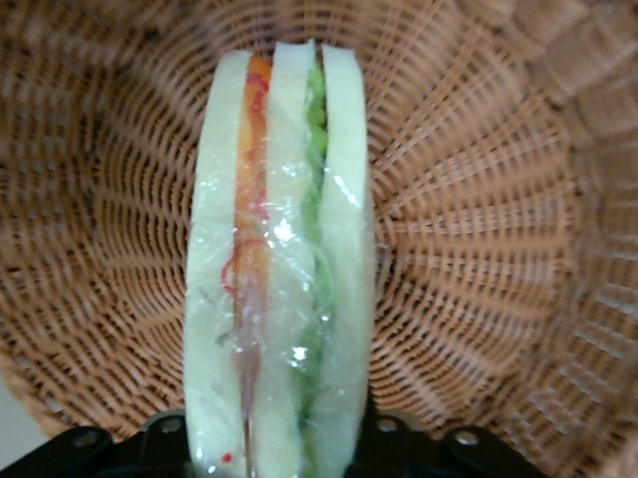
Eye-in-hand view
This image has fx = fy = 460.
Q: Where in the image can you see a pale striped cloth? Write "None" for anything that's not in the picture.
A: None
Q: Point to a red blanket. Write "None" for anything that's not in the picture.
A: None
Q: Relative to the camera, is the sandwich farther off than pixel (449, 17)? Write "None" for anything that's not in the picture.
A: No.
